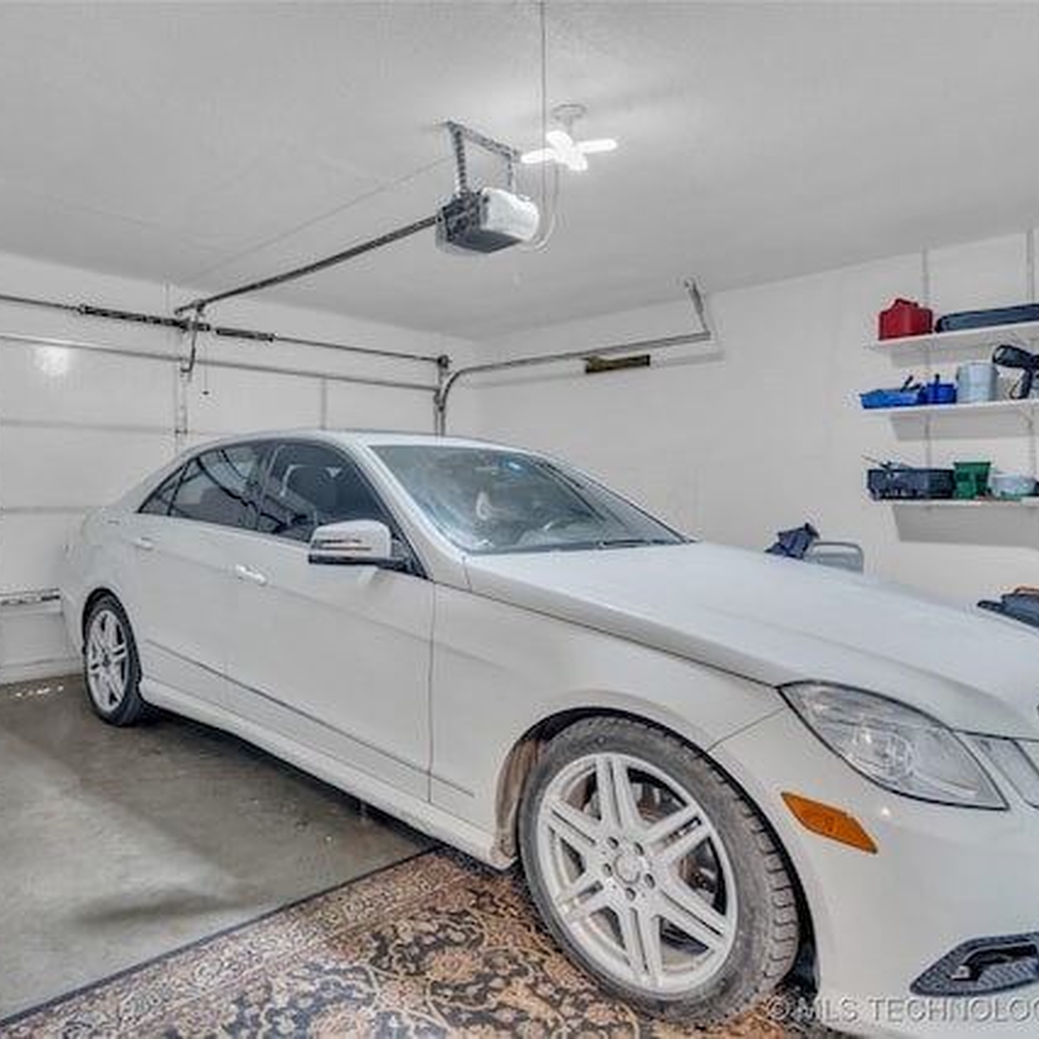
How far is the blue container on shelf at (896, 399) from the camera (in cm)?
459.0
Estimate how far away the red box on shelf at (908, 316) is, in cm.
457.4
